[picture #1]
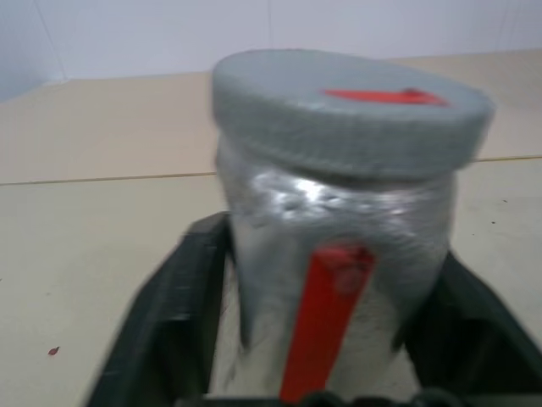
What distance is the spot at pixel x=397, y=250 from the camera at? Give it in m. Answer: 0.057 metres.
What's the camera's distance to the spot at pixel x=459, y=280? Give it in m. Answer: 0.067 metres.
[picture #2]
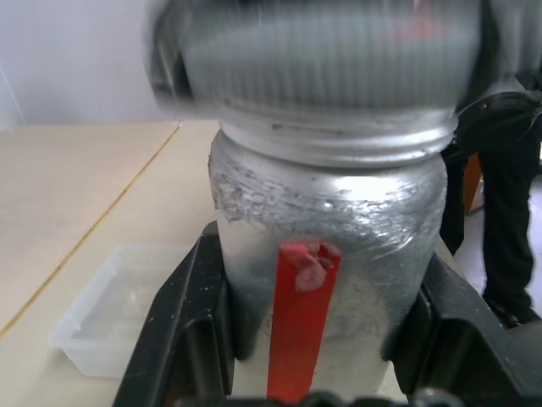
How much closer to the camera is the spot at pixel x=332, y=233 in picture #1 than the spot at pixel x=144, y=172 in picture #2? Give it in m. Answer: 0.455 metres.
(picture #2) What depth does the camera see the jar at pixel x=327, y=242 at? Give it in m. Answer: 0.054 metres.
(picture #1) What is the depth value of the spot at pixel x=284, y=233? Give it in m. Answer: 0.058 metres.
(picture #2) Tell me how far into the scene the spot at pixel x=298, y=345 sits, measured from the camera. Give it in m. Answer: 0.063 metres.
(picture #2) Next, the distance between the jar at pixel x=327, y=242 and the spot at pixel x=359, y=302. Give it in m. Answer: 0.014 metres.
